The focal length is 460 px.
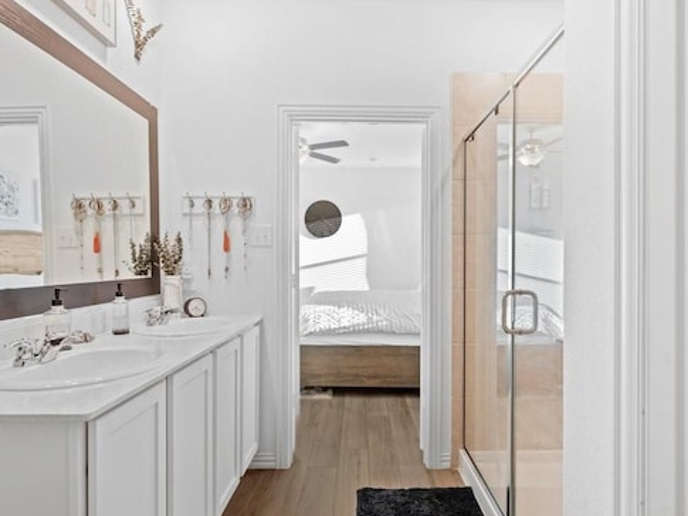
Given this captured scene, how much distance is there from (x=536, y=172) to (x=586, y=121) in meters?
0.55

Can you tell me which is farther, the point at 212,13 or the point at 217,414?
the point at 212,13

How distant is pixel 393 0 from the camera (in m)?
2.71

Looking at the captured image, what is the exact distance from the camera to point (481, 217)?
90.9 inches

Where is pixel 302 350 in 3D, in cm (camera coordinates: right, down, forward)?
(-36, 83, 411)

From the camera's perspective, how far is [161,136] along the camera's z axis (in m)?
2.72

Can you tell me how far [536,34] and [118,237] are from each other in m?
2.57

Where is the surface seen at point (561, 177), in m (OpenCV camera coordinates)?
(0.68, -0.25, 1.41)

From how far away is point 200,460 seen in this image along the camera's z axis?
67.6 inches

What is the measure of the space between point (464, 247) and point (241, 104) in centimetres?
153

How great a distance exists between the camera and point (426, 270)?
8.72ft

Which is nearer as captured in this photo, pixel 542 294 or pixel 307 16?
pixel 542 294

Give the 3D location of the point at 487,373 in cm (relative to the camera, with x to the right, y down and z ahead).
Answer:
(69, 56, 219)

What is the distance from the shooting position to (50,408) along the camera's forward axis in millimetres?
1003

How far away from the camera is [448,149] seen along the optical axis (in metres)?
2.67

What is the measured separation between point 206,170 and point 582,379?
227 cm

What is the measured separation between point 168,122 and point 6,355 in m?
1.64

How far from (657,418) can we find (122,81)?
2510 mm

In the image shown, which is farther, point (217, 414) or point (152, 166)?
point (152, 166)

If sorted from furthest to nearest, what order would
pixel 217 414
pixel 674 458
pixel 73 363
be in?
pixel 217 414, pixel 73 363, pixel 674 458

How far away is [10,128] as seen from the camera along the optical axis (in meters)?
1.55

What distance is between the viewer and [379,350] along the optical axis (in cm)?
406

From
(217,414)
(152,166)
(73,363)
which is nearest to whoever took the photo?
(73,363)
